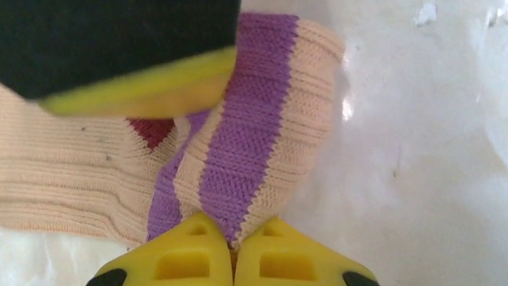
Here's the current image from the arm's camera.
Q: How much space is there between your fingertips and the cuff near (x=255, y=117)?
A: 36 mm away.
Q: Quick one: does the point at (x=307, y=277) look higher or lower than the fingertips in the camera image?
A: In the camera image, the point at (x=307, y=277) appears lower than the fingertips.
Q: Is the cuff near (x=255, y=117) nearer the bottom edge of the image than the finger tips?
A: No.
